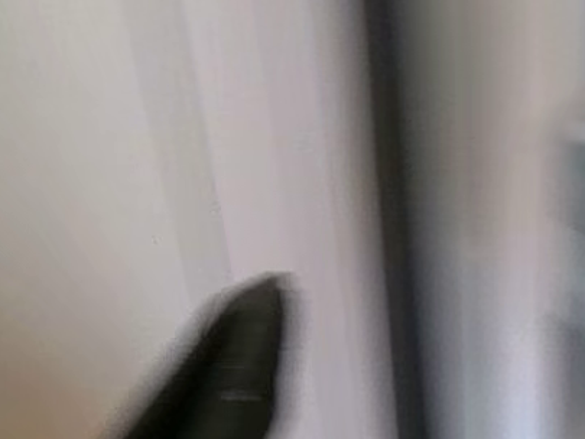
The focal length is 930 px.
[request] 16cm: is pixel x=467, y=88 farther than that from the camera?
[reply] yes
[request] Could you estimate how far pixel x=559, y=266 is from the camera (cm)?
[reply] 36.6cm
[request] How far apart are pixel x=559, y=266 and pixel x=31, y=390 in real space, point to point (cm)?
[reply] 27.0cm
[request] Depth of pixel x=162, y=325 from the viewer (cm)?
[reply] 44.6cm
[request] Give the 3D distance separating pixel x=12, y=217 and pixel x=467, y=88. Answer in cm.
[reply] 21.2cm
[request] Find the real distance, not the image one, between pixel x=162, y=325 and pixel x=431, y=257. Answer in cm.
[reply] 14.1cm
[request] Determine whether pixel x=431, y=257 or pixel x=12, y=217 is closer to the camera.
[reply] pixel x=431, y=257
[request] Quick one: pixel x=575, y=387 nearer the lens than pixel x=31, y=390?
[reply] yes
